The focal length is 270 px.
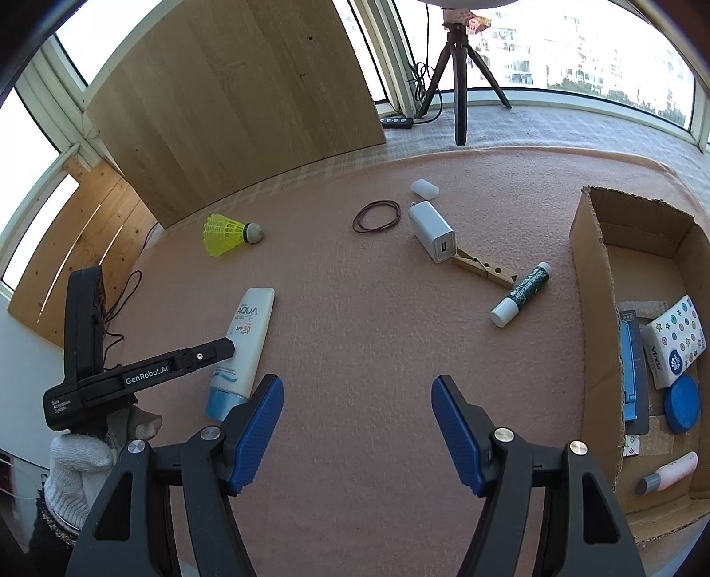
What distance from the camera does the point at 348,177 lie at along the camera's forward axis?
1.145 ft

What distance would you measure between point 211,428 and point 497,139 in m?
0.446

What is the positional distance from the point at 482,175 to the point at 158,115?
0.555 m

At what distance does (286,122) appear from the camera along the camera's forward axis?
35.2cm

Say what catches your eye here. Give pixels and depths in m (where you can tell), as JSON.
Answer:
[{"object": "small white cap", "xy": [425, 187], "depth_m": 0.277}, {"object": "rubber band", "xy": [376, 215]}, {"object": "wooden board", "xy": [249, 98], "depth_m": 0.313}, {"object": "green-and-white lip balm", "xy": [522, 293], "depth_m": 0.183}, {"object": "white charger", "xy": [433, 231], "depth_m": 0.215}, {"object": "wooden clothespin", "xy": [484, 269], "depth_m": 0.209}]

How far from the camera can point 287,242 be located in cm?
32.3

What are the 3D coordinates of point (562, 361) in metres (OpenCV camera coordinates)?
(0.157, 0.040, 0.162)

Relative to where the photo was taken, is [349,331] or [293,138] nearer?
[349,331]

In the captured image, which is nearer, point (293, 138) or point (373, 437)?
point (373, 437)

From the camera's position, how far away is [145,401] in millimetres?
288

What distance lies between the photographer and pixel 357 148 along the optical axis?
1.271ft

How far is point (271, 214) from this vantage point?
1.221 feet

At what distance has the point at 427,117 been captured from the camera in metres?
0.384

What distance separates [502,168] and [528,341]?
0.731 ft

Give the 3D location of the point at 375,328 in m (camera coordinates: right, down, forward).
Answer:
(0.016, 0.017, 0.230)

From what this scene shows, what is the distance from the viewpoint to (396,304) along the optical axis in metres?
0.234

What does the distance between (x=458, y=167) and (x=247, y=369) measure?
0.330 m

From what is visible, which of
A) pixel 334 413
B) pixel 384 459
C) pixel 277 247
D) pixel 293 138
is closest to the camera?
pixel 384 459
